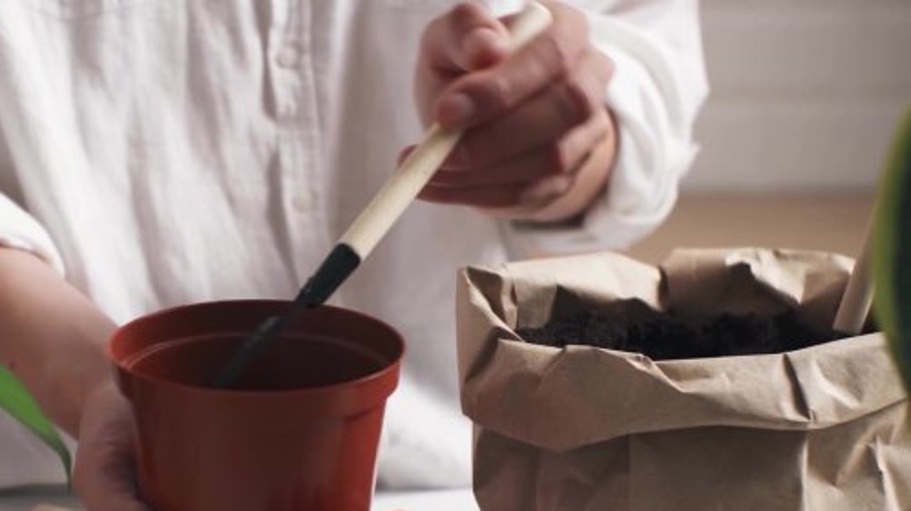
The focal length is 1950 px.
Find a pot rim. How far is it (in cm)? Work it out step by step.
Pixel: (265, 393)
Edges: (104, 353), (400, 356)
Apparent span = √((400 - 104)² + (356 - 353)²) = 296 px
Actual span ≈ 11.7 cm
Depth = focal length × actual span / apparent span = 1950 × 11.7 / 296 = 77.1 cm
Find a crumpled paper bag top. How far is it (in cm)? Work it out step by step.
Pixel: (645, 384)
Edges: (459, 351), (882, 347)
Apparent span = √((882 - 459)² + (351 - 347)²) = 423 px
Actual span ≈ 17.3 cm
Depth = focal length × actual span / apparent span = 1950 × 17.3 / 423 = 79.8 cm
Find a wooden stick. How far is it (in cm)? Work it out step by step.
Pixel: (857, 291)
Edges: (848, 333), (875, 214)
Apparent span = √((875 - 848)² + (333 - 214)²) = 122 px
Actual span ≈ 5.1 cm
Depth = focal length × actual span / apparent span = 1950 × 5.1 / 122 = 81.5 cm
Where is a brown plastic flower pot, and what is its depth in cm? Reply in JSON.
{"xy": [260, 429], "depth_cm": 74.8}
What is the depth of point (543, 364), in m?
0.791
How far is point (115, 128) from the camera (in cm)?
113.9
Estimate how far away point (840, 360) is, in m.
0.769
